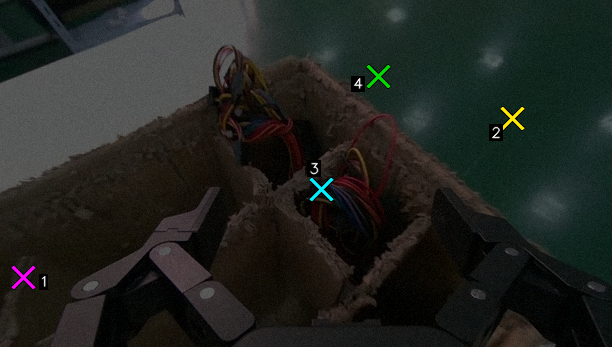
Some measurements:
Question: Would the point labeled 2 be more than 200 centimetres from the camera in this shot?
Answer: No.

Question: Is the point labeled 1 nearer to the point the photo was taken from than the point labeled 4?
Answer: Yes.

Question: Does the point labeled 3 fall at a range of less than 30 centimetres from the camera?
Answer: Yes.

